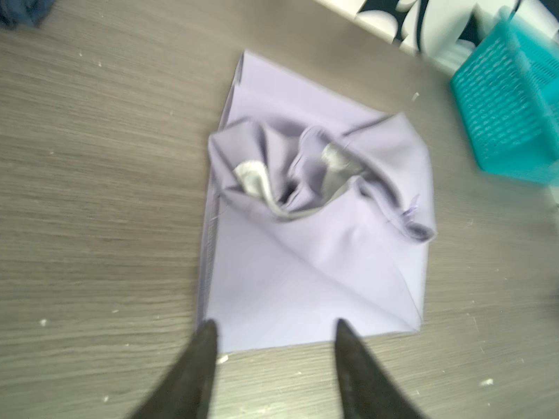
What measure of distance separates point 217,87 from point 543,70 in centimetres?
70.2

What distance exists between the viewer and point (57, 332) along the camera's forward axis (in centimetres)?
14.1

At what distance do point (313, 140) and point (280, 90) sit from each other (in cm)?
8.7

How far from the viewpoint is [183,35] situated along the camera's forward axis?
0.236 metres

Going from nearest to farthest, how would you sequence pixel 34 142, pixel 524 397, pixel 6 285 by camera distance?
pixel 6 285, pixel 34 142, pixel 524 397

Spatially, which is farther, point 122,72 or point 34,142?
point 122,72

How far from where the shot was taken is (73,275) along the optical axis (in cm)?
15.1

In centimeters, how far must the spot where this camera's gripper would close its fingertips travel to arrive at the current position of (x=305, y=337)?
12.3

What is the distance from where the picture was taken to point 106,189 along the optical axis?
17.1 centimetres

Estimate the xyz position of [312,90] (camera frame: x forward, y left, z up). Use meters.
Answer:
(0.290, -0.041, 0.139)

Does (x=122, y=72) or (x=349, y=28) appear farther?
(x=349, y=28)

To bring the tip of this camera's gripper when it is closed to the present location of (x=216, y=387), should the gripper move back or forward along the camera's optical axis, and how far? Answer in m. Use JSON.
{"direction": "forward", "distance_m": 0.073}

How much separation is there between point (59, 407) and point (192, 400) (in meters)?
0.126

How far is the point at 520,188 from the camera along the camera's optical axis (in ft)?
1.602

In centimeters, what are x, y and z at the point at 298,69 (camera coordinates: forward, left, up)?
(29.9, -2.4, 17.0)

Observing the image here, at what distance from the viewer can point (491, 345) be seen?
12.56 inches

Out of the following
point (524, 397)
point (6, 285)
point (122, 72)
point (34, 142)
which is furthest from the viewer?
point (524, 397)

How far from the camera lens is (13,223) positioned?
14.3 centimetres

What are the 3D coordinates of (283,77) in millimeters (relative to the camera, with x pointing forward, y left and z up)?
(274, -5, 147)

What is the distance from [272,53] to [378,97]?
17.8 centimetres

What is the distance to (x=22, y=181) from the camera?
15.0cm

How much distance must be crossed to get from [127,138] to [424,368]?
14.11 inches

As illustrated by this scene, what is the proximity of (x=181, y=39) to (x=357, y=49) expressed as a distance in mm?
281

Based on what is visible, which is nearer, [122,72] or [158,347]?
[158,347]

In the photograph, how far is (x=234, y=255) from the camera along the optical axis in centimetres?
19.1

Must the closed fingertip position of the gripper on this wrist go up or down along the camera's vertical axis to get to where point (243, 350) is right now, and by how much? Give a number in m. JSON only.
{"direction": "down", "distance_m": 0.054}

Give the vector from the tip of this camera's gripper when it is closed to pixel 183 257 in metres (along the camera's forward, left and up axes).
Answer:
(0.085, 0.072, 0.013)
